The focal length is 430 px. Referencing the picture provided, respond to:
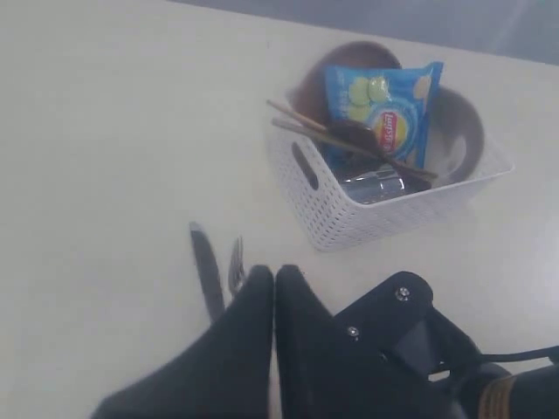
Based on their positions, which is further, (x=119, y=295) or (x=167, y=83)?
(x=167, y=83)

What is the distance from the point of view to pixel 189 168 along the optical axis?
0.437 m

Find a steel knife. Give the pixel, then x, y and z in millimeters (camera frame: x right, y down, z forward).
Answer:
[208, 273], at (-60, 72, 370)

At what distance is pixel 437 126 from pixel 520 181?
0.171m

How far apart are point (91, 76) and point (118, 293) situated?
0.840ft

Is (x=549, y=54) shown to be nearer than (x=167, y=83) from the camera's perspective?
No

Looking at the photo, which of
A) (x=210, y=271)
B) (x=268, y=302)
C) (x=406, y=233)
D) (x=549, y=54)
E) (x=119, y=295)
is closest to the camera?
(x=268, y=302)

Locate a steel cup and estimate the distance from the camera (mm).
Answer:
(376, 185), 421 mm

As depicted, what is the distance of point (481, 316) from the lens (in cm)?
43.3

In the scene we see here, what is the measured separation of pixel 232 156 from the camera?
466 mm

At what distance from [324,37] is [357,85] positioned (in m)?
0.292

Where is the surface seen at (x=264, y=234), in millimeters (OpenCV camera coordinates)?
(-14, 43, 416)

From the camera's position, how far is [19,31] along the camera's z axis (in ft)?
1.564

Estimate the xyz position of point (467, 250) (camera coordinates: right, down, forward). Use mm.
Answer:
(213, 68, 488)

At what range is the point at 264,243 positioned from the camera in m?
0.410

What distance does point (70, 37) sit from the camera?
49.8cm

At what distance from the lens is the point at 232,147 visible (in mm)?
473

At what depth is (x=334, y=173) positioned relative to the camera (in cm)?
43.1

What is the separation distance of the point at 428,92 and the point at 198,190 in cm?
27.1
